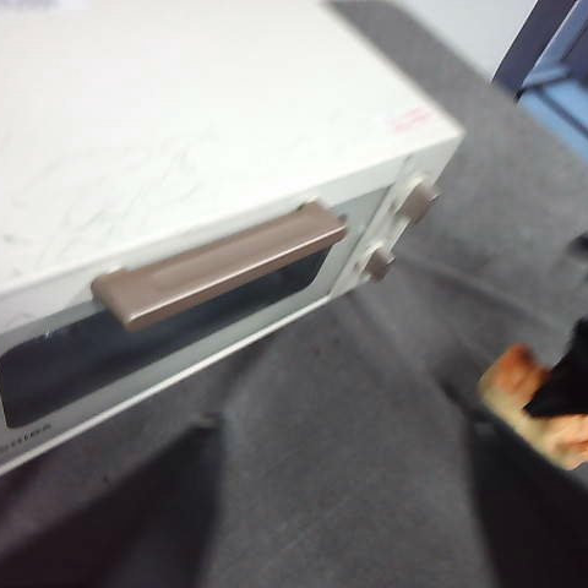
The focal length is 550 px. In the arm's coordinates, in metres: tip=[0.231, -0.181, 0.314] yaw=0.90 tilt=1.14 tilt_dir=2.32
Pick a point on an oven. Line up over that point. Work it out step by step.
Oven: pixel (164, 158)
Spot straight below the gripper: below the image
Error right in the image ≈ -0.073 m
Error up in the image ≈ 0.176 m
Image right, in the arm's axes = (cos(yaw), sin(yaw)) = (cos(0.90), sin(0.90)) = (0.622, 0.783)
Image up, in the arm's axes = (-sin(yaw), cos(yaw)) = (-0.783, 0.622)
Move = error right * image right + error up * image up = -0.073 * (0.622, 0.783) + 0.176 * (-0.783, 0.622) = (-0.183, 0.052) m
Goal = tip + move = (0.231, -0.181) + (-0.183, 0.052) = (0.048, -0.129) m
Distance to move = sqrt((-0.183)^2 + 0.052^2) = 0.190 m
Already lined up (within 0.02 m)? 0.190 >= 0.02, so no
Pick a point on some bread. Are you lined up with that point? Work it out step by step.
Bread: pixel (567, 437)
Spot straight below the gripper: below the image
Error right in the image ≈ 0.264 m
Error up in the image ≈ 0.163 m
Image right, in the arm's axes = (cos(yaw), sin(yaw)) = (cos(0.90), sin(0.90)) = (0.622, 0.783)
Image up, in the arm's axes = (-sin(yaw), cos(yaw)) = (-0.783, 0.622)
Move = error right * image right + error up * image up = 0.264 * (0.622, 0.783) + 0.163 * (-0.783, 0.622) = (0.037, 0.308) m
Goal = tip + move = (0.231, -0.181) + (0.037, 0.308) = (0.268, 0.127) m
Distance to move = sqrt(0.037^2 + 0.308^2) = 0.310 m
Lined up (within 0.02 m)? 0.310 >= 0.02, so no
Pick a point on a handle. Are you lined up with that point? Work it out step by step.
Handle: pixel (221, 263)
Spot straight below the gripper: below the image
Error right in the image ≈ -0.036 m
Error up in the image ≈ 0.130 m
Image right, in the arm's axes = (cos(yaw), sin(yaw)) = (cos(0.90), sin(0.90)) = (0.622, 0.783)
Image up, in the arm's axes = (-sin(yaw), cos(yaw)) = (-0.783, 0.622)
Move = error right * image right + error up * image up = -0.036 * (0.622, 0.783) + 0.130 * (-0.783, 0.622) = (-0.124, 0.053) m
Goal = tip + move = (0.231, -0.181) + (-0.124, 0.053) = (0.107, -0.128) m
Distance to move = sqrt((-0.124)^2 + 0.053^2) = 0.135 m
Lined up (within 0.02 m)? 0.135 >= 0.02, so no
